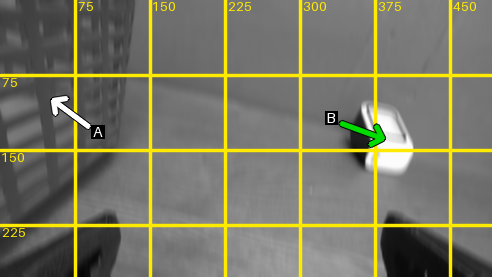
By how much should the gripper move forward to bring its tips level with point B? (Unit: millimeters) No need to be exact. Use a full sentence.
Along the tool axis, point B sits beyond the tool tip by 346 millimeters.
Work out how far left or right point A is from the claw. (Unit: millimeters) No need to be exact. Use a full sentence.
The side-to-side move that centers the gripper on point A is 153 millimeters to the left.
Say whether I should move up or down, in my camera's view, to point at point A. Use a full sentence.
In my own camera frame, to point at point A I have to go up.
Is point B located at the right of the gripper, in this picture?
yes
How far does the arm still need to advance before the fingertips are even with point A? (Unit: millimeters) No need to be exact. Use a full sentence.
Moving straight along its axis, the tool tip reaches the level of point A after 118 millimeters.
